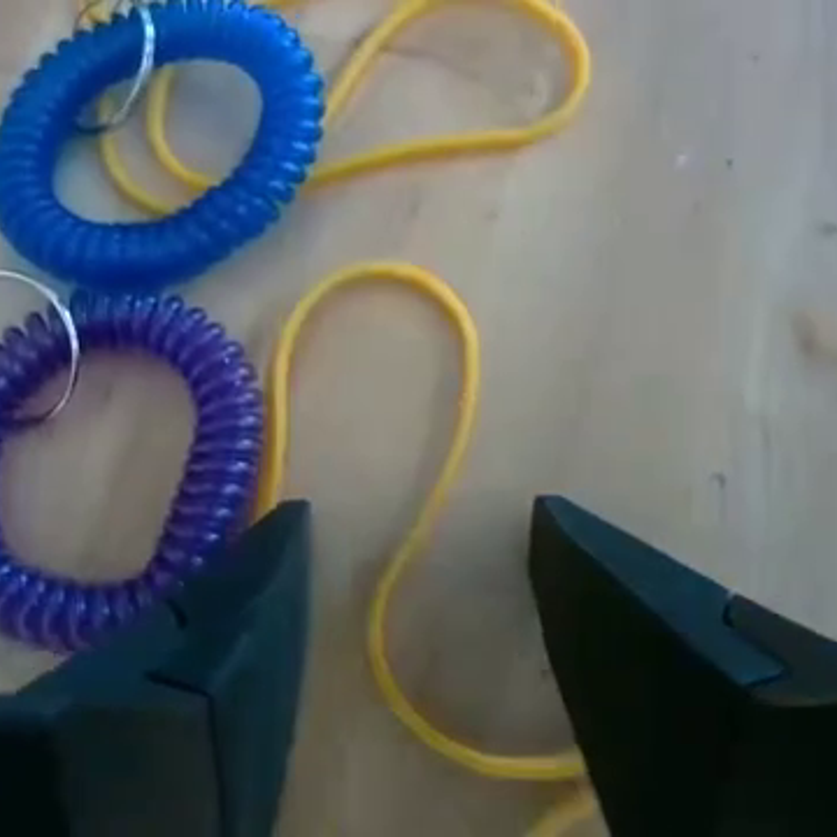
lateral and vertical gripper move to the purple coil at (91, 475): left: 4.7 cm, up: 1.3 cm
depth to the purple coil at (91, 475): 10.0 cm
